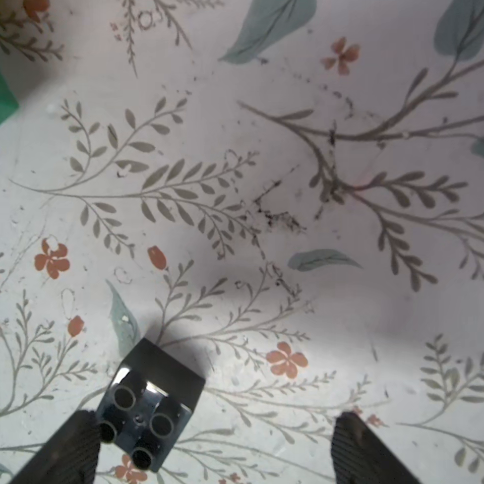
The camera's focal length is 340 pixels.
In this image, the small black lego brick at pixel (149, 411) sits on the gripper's left.
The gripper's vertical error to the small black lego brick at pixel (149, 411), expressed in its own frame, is 2.2 cm down.
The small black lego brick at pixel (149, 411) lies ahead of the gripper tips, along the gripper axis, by 2.4 cm.
